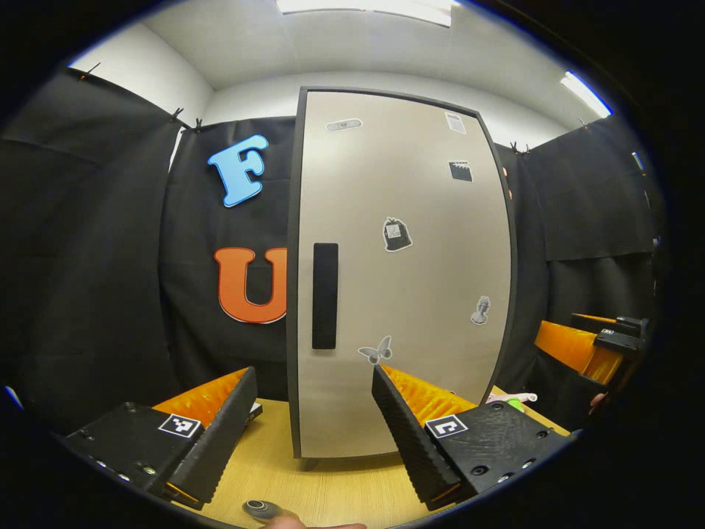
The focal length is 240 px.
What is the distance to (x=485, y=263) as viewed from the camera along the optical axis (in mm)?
337

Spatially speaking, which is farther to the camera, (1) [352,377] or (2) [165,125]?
(2) [165,125]

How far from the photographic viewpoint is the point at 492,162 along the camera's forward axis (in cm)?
35.1

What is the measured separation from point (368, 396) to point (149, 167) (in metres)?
1.056

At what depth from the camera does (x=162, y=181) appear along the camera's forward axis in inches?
25.38

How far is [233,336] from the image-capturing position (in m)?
0.692

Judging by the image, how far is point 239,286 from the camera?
2.348ft

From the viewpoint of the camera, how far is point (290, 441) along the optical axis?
1.507 ft

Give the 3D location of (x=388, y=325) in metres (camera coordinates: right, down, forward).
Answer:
(0.052, 0.096, 0.314)

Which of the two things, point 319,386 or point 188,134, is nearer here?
point 319,386

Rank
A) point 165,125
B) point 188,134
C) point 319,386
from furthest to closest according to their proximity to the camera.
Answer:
point 188,134
point 165,125
point 319,386

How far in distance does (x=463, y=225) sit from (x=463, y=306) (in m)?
0.140

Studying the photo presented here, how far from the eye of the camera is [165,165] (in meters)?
0.645

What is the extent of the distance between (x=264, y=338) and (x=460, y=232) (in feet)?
2.205

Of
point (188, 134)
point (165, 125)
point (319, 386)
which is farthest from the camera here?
point (188, 134)

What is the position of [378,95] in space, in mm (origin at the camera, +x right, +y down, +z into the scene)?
(65, -369, 340)

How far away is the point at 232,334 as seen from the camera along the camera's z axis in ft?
2.272

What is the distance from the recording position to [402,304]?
12.53 inches

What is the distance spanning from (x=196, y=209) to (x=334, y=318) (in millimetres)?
782

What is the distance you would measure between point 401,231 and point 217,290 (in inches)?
26.54

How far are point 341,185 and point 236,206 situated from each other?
62.2cm

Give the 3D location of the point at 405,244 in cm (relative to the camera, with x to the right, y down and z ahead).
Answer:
(7.5, -3.2, 32.2)
